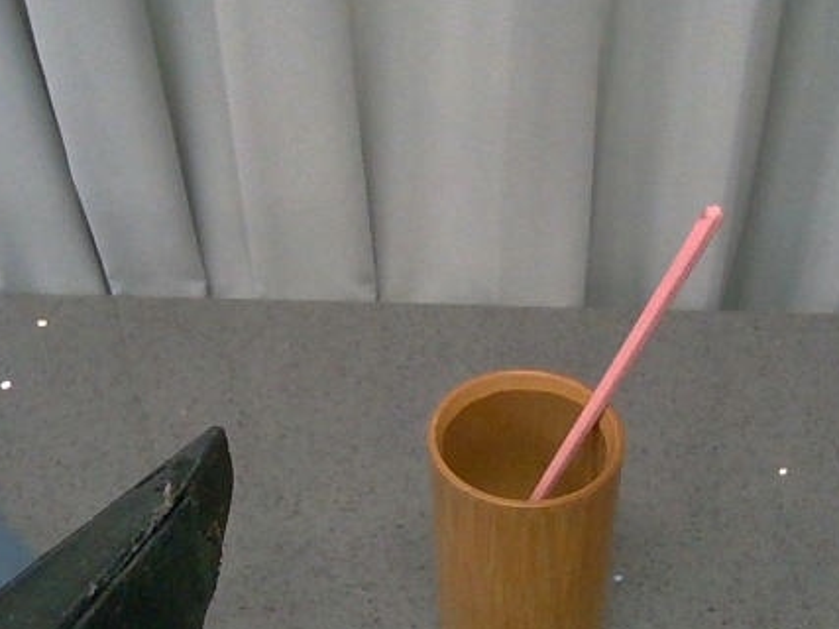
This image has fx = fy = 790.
[request] Determine how far the end effector tips are from the holder @ 525,547.
[reply] 8.5 in.
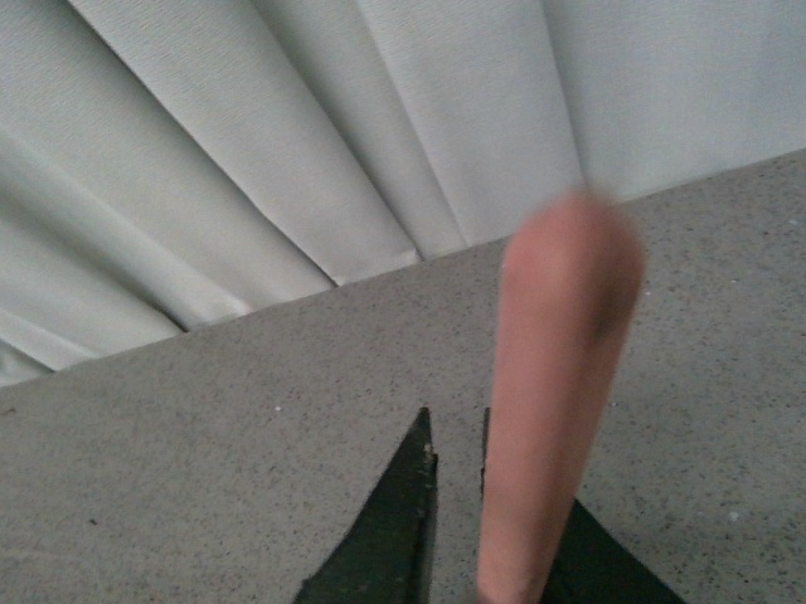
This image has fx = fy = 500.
[request] Determine how far the end effector tips are from the chopstick @ 554,391.
[reply] 2.3 in.
